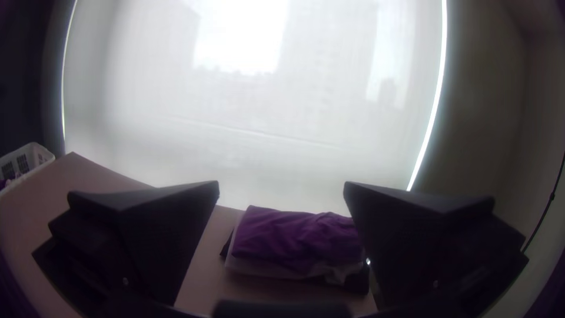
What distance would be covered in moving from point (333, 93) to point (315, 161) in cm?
23.4

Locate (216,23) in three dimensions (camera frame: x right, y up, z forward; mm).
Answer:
(-217, 366, 565)

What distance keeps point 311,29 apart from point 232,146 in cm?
46.3

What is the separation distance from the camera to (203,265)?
0.35 m

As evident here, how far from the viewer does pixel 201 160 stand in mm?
676

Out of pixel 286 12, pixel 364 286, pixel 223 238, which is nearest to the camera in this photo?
pixel 364 286

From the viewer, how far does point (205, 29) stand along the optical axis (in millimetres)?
570

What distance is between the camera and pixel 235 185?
0.70 meters

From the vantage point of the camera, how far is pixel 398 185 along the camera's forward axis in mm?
697

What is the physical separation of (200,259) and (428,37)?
98.4 centimetres

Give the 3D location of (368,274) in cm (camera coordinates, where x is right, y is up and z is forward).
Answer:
(19.5, -31.9, 35.2)

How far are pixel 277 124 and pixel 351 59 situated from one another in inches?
12.65

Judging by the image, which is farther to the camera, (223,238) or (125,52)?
(125,52)

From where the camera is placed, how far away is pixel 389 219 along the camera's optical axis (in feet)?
0.21

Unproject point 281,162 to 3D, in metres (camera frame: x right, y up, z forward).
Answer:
(-0.005, -0.094, 0.678)

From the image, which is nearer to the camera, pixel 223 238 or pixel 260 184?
pixel 223 238

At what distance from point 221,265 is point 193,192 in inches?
15.67

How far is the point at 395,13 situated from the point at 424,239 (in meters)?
0.76

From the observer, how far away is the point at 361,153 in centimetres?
66.7

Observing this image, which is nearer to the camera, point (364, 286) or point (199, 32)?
point (364, 286)

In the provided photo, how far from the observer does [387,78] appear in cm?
59.9

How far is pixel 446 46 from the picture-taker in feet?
1.76

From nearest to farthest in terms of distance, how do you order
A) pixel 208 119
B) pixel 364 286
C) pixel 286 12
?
pixel 364 286 → pixel 286 12 → pixel 208 119
